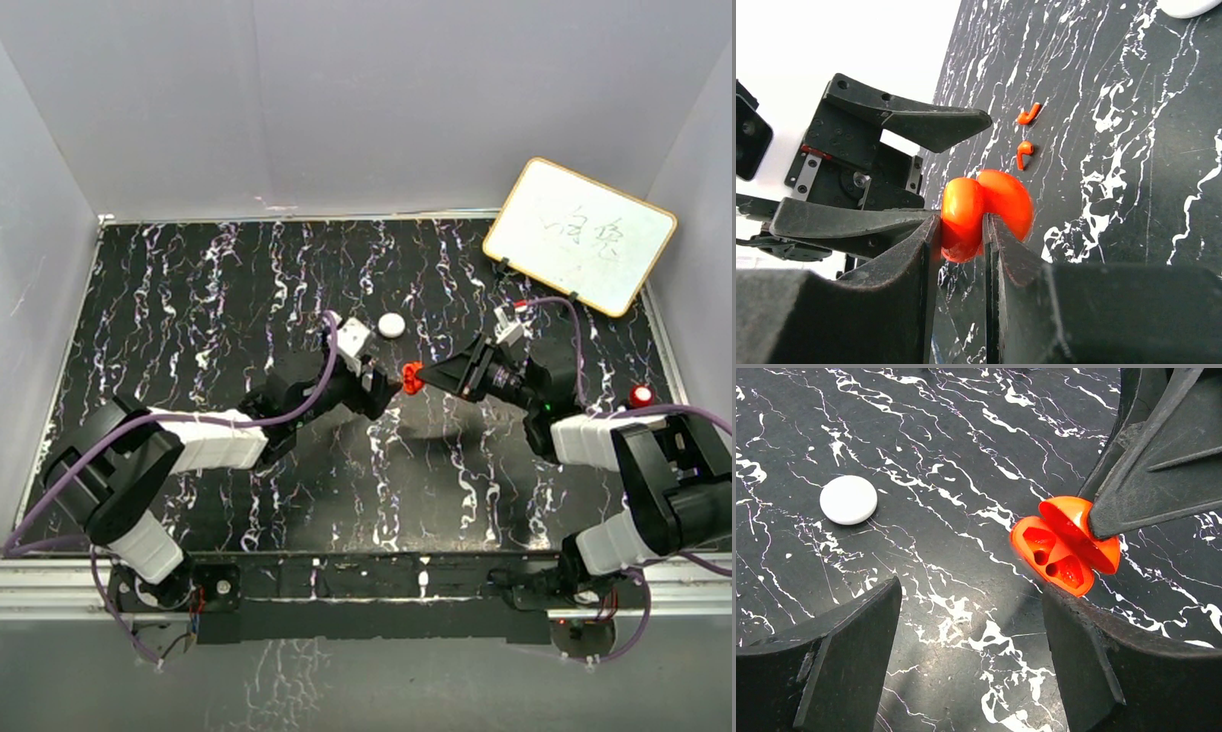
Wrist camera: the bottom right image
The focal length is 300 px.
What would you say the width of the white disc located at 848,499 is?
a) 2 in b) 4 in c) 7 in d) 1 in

a

